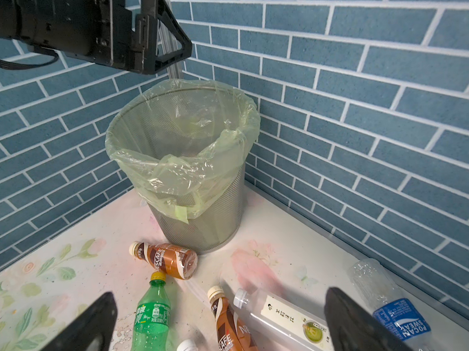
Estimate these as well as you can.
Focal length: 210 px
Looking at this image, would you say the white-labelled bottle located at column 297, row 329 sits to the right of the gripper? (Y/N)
Y
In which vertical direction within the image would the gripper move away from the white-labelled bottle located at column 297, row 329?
up
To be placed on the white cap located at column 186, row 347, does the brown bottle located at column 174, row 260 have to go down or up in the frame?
down
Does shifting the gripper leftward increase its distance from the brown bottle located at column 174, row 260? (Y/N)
N
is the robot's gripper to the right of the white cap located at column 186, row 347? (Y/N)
Y
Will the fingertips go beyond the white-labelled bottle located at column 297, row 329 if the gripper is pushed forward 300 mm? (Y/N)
Y
